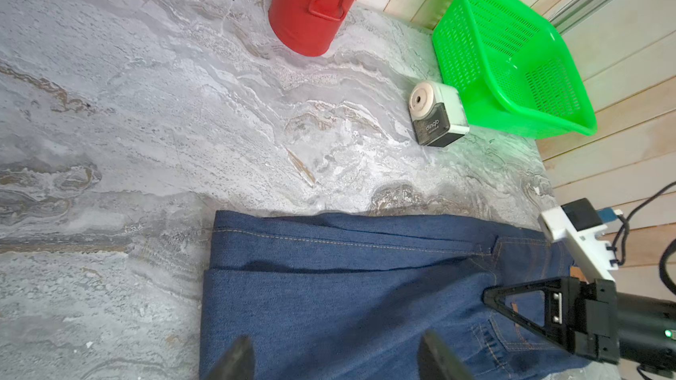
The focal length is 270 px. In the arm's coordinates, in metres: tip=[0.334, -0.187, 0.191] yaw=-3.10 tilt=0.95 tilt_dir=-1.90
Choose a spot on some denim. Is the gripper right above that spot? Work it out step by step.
Denim: at (334, 287)
Going straight down, the gripper lands at: (249, 325)
Error right in the image ≈ 0.077 m
Error up in the image ≈ 0.031 m
Image right, in the arm's axes = (cos(yaw), sin(yaw)) = (cos(-3.10), sin(-3.10)) = (-0.999, -0.042)
Image up, in the arm's axes = (-sin(yaw), cos(yaw)) = (0.042, -0.999)
Move = error right × image right + error up × image up = 0.077 × (-0.999, -0.042) + 0.031 × (0.042, -0.999) = (-0.076, -0.034) m
Target = tip + move = (0.334, -0.187) + (-0.076, -0.034) = (0.258, -0.221) m
Length of the move = √((-0.076)² + (-0.034)²) = 0.083 m
Lined up (within 0.02 m)? 0.083 ≥ 0.02, so no
